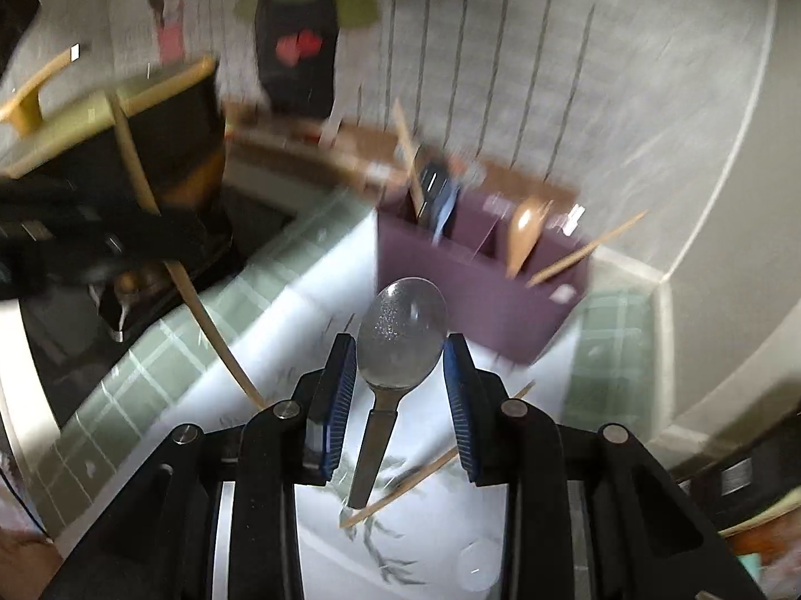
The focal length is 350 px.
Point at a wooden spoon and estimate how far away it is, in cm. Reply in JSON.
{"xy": [528, 221], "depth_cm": 29.0}
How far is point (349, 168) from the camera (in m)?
0.46
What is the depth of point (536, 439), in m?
0.06
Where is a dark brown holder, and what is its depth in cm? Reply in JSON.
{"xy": [509, 317], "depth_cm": 27.3}
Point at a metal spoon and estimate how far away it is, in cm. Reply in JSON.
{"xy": [403, 330], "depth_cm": 13.2}
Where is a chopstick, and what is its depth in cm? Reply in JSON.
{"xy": [424, 472], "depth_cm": 22.6}
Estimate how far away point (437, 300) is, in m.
0.14
